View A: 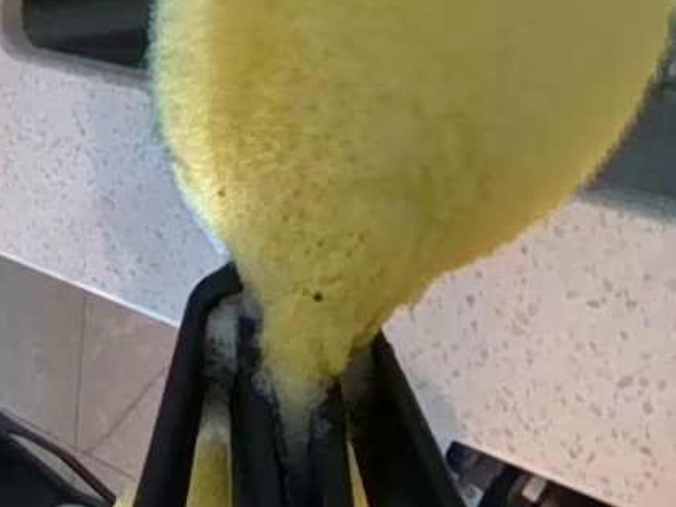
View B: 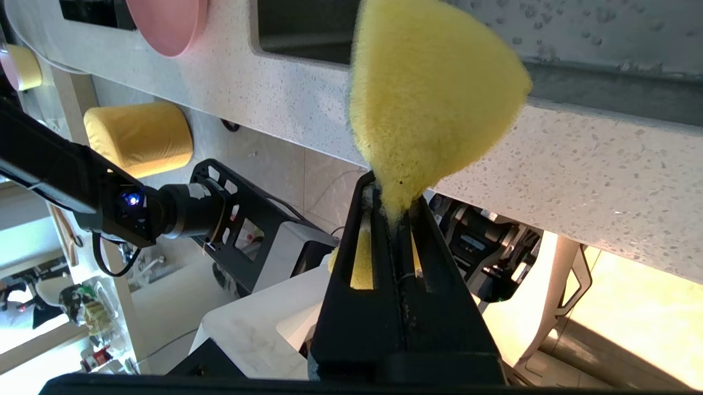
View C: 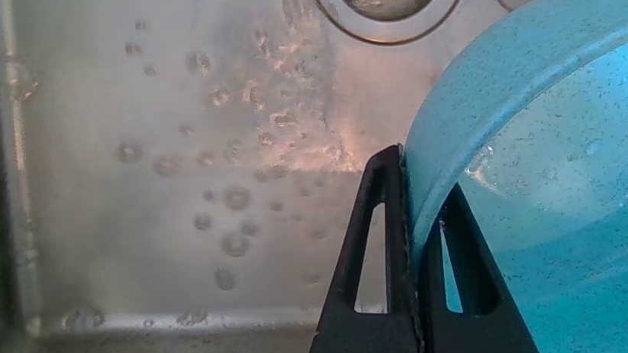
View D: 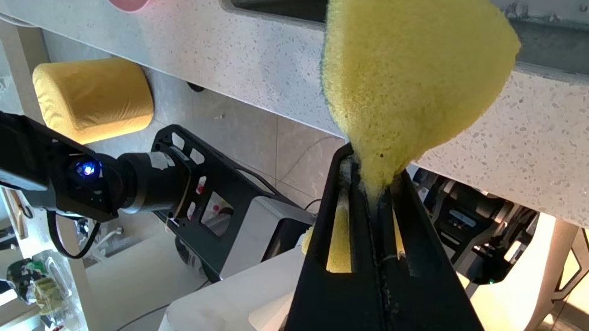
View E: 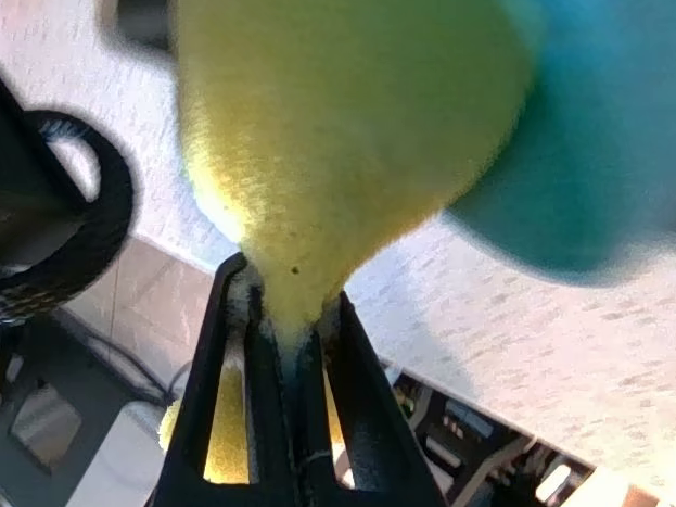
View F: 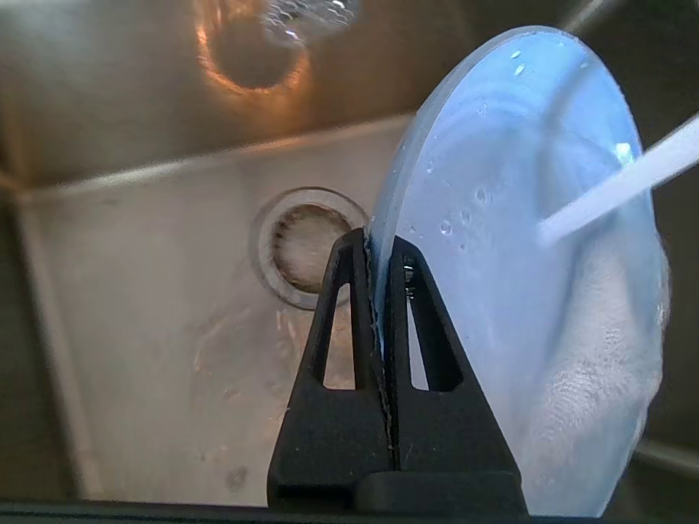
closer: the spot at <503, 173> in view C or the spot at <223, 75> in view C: spot at <503, 173> in view C
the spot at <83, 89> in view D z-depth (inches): 81.3
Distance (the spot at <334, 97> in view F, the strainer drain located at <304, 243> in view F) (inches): 5.2
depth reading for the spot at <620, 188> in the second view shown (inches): 10.0
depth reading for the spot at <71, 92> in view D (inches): 79.5
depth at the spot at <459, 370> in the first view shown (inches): 15.2
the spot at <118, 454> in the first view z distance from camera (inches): 67.3
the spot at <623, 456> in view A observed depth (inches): 14.2
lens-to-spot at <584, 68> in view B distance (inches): 16.2
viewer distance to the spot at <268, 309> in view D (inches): 13.1
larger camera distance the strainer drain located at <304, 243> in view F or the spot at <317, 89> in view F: strainer drain located at <304, 243> in view F
